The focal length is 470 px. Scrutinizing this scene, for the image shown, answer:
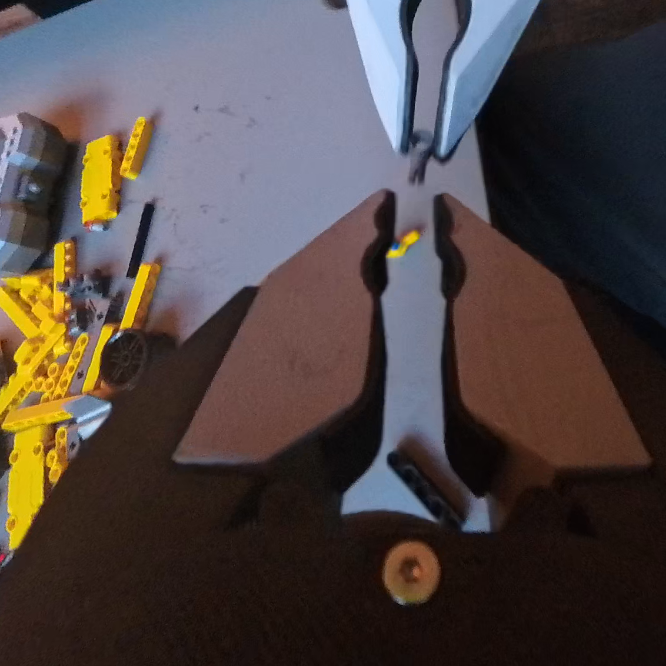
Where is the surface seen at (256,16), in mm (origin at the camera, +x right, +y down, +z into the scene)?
(-50, -205, 288)

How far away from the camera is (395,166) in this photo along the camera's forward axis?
0.23 meters

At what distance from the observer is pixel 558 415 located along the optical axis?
0.07m

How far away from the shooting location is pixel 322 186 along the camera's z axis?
24.9 cm

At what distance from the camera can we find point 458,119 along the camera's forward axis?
0.12 meters

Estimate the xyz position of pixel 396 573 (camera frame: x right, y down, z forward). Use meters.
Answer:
(0.008, 0.026, 0.057)

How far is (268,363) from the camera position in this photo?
0.08 metres

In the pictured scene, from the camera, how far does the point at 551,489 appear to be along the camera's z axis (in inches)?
2.49

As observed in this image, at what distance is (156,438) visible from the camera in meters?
0.08

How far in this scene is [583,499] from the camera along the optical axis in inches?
2.39

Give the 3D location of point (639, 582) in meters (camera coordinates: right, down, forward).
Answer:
(0.032, 0.026, 0.050)

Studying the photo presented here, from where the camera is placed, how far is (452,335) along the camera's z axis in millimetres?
84
